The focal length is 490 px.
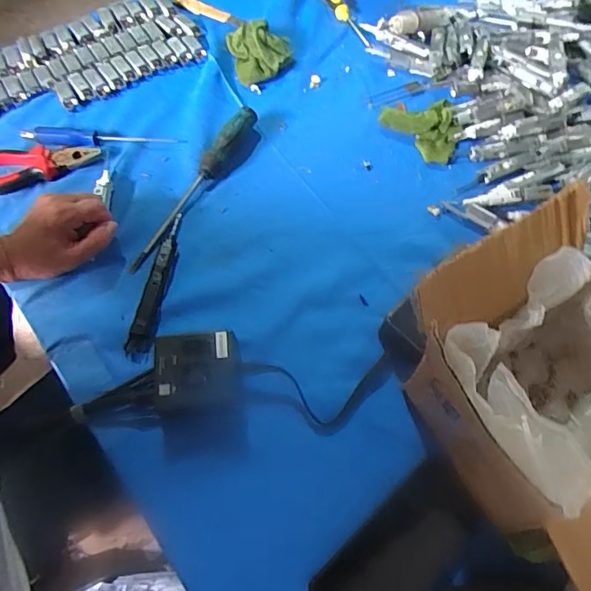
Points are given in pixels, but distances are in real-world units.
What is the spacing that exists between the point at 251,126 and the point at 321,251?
0.623ft

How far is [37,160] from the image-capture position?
57.6 centimetres

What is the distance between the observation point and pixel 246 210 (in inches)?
22.98

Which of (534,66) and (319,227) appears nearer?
(319,227)

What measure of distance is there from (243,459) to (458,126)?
47.4cm

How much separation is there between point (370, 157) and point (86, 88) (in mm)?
379

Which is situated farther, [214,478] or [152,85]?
[152,85]

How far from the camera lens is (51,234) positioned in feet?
1.62

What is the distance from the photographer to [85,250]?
0.51m

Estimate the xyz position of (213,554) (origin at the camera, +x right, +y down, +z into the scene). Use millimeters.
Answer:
(-76, 241, 454)

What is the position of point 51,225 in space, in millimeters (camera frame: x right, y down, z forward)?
(-246, -70, 492)

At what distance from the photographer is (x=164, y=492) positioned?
0.47 meters

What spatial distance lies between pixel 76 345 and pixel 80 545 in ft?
2.10

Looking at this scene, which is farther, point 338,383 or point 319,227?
point 319,227

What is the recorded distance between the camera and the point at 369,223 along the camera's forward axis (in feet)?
1.89

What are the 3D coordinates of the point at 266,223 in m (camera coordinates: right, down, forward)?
(-0.034, -0.086, 0.576)

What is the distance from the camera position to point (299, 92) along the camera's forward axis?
65.9cm

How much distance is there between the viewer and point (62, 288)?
0.53m

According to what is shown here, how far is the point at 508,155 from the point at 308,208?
10.18 inches

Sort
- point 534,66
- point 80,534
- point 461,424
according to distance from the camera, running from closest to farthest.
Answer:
point 461,424
point 534,66
point 80,534

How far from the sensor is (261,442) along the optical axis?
0.47 meters

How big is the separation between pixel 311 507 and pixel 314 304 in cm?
20.4

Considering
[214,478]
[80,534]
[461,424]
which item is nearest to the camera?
[461,424]
